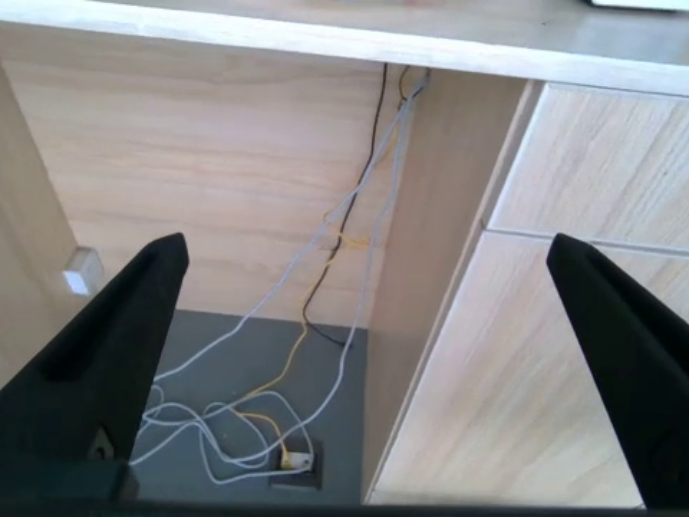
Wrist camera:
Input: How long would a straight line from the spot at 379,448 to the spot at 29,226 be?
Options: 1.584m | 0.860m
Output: 0.860m
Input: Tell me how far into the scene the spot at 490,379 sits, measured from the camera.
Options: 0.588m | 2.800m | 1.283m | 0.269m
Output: 0.588m
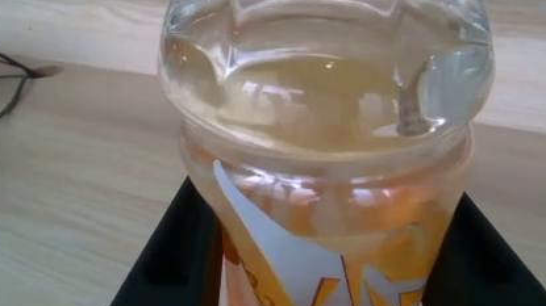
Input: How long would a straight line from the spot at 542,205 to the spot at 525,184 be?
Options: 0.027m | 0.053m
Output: 0.027m
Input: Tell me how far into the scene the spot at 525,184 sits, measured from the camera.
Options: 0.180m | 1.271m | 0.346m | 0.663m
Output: 0.346m
